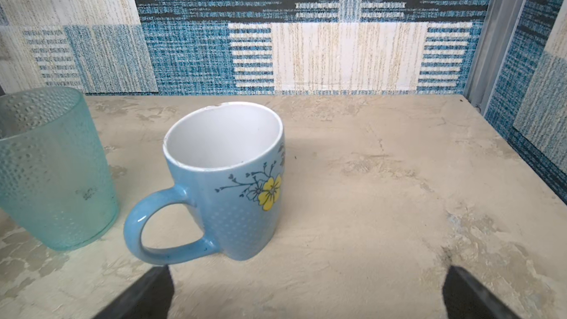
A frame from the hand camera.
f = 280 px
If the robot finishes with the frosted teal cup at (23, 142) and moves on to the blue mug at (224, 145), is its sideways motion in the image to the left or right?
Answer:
Right.
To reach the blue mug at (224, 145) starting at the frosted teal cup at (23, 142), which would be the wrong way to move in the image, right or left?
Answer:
Left.
